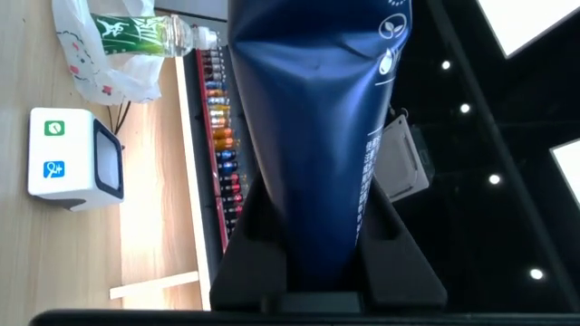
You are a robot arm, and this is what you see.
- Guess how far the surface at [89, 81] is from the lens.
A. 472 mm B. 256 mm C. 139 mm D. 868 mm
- A
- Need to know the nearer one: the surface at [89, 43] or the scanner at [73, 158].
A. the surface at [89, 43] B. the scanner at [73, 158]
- B
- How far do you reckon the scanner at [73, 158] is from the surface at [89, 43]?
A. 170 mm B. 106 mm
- A
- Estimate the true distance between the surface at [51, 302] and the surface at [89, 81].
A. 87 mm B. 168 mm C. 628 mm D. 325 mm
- D
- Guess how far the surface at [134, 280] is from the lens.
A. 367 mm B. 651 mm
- B
